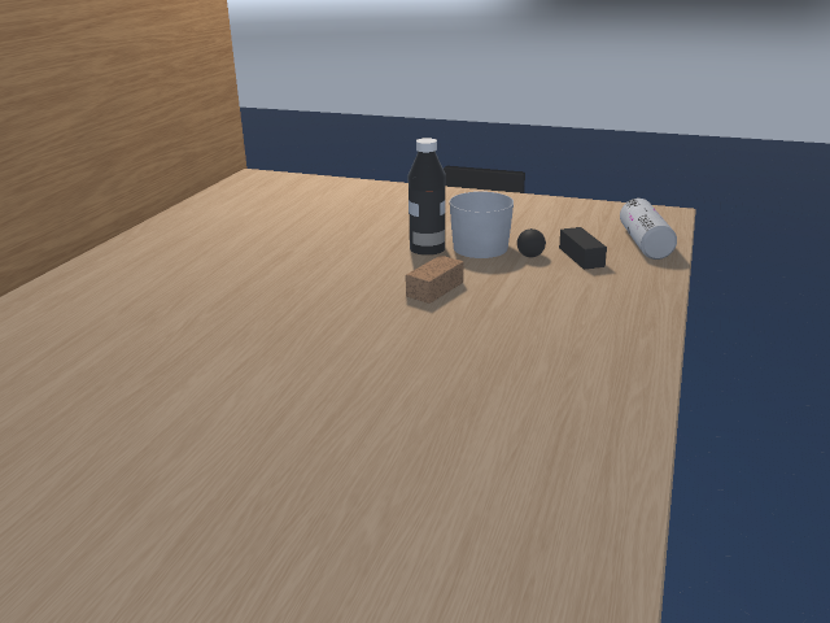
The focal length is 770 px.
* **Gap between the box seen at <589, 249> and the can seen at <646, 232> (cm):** 6.0
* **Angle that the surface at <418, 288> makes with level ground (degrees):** 90
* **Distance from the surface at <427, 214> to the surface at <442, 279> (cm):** 15.1
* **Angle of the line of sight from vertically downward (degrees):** 63
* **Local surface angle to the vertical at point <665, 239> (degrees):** 1
